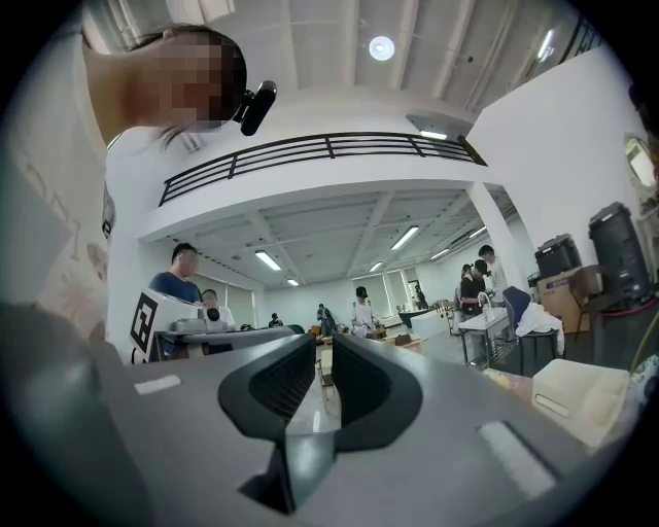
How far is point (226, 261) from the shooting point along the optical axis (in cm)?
366.7

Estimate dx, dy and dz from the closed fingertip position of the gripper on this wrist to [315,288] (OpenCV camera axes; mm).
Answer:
(-557, 1143, 6055)

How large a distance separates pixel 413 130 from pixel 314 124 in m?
2.12

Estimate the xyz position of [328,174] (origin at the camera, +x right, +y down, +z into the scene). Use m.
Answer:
(-0.008, -0.990, 1.700)

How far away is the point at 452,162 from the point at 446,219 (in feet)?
5.23

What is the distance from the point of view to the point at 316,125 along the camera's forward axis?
2418 millimetres

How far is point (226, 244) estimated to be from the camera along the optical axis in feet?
9.34

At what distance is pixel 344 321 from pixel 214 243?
5.07 meters

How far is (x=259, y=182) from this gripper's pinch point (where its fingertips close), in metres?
2.02

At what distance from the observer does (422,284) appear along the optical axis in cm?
566.4

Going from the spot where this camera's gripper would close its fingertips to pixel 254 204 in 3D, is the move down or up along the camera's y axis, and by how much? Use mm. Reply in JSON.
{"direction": "up", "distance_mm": 692}

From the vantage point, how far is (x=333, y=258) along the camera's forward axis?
4711 millimetres

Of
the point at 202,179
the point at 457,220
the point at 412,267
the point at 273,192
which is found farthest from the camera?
the point at 412,267

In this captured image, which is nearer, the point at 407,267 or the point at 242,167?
the point at 242,167

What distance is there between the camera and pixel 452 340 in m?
2.79

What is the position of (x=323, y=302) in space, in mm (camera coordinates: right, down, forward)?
(-231, 1705, 6019)

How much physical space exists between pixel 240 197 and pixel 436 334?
5214mm

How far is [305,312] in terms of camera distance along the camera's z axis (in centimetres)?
588.7

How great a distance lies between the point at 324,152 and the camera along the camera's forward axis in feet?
6.85

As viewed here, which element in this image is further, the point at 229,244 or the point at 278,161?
the point at 229,244

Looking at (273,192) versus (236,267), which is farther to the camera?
(236,267)

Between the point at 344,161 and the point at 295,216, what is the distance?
1165 mm

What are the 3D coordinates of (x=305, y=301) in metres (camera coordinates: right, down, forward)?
(-0.964, 1.670, 6.010)

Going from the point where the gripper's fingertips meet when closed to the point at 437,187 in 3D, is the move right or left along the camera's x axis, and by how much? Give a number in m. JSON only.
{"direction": "right", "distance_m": 1.564}

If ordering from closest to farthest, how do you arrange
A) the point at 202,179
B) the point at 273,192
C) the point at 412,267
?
the point at 273,192
the point at 202,179
the point at 412,267

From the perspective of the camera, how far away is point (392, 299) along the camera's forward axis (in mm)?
5862

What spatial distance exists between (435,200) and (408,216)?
2.148 feet
